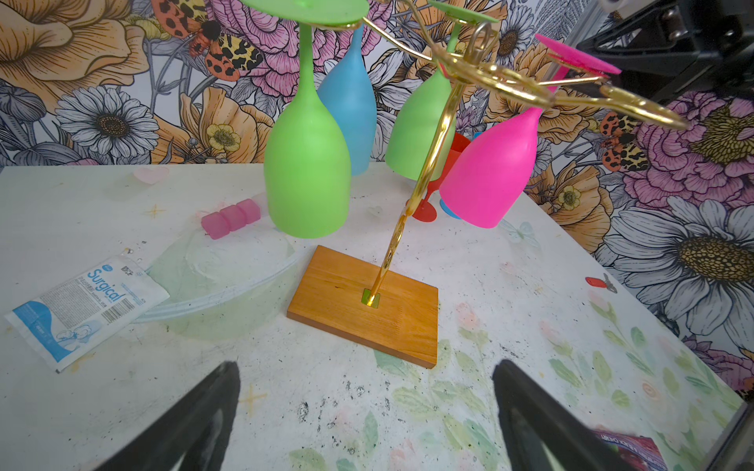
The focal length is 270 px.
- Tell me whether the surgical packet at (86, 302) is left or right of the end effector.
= left
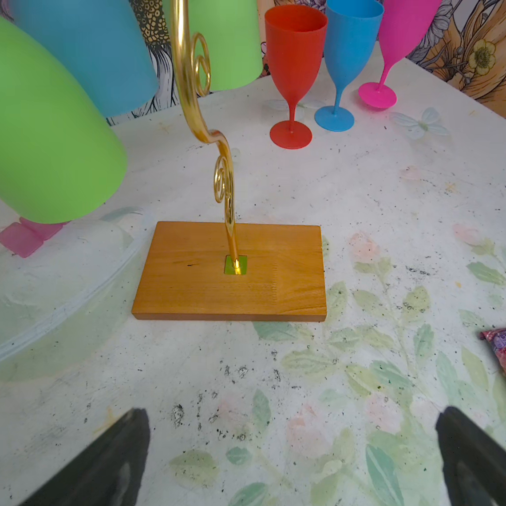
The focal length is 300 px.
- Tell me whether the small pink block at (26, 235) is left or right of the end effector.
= left
